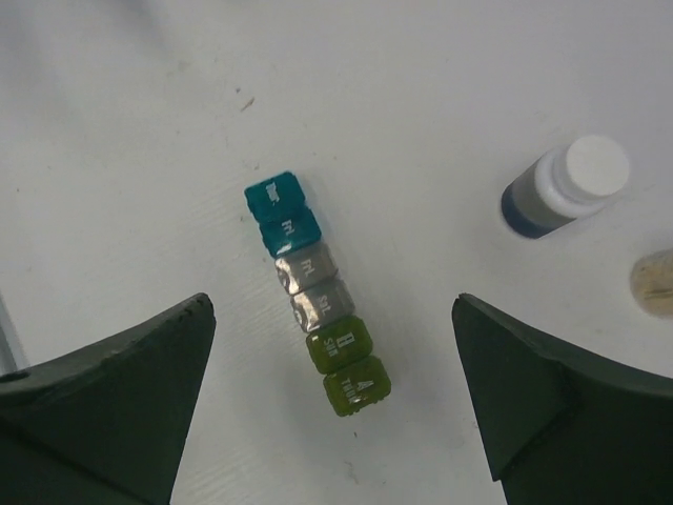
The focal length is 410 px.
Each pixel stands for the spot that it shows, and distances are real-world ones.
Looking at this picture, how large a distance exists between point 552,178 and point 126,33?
1.184 ft

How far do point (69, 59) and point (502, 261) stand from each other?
394 millimetres

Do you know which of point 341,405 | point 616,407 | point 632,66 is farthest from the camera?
point 632,66

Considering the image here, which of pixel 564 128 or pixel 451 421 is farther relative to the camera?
pixel 564 128

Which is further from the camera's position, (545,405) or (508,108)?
(508,108)

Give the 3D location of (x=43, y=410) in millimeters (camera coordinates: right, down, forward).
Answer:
(-46, 24, 63)

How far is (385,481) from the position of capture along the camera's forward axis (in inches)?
10.95

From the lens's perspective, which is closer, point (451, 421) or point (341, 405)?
point (341, 405)

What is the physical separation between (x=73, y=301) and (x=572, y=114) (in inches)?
16.70

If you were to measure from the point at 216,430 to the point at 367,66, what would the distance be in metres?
0.310

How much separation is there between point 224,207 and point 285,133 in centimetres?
7.9

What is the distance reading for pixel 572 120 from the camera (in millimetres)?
339

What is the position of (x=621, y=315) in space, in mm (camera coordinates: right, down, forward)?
(214, 45, 305)

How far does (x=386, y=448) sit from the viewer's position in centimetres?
28.3

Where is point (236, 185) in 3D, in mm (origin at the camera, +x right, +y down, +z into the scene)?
(-80, -55, 322)

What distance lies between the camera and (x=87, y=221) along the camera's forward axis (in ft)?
1.032

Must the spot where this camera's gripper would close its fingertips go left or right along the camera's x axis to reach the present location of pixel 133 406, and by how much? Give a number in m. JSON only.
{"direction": "left", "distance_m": 0.045}

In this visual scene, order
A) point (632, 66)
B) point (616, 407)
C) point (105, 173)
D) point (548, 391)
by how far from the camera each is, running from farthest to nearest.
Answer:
point (632, 66) > point (105, 173) > point (548, 391) > point (616, 407)

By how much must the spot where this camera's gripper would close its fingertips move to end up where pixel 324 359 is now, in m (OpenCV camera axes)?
(-0.008, 0.051, 0.122)

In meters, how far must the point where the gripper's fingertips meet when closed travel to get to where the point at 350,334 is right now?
0.131

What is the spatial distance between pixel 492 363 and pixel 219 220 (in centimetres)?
25.0

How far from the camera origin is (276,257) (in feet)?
0.946

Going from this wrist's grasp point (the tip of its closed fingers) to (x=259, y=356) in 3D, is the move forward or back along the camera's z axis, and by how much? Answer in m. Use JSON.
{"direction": "forward", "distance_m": 0.146}

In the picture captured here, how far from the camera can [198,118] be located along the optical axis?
334 millimetres

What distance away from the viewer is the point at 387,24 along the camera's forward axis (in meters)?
0.356

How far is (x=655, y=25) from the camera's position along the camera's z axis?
36.1cm

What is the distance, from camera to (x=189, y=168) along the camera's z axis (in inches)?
12.78
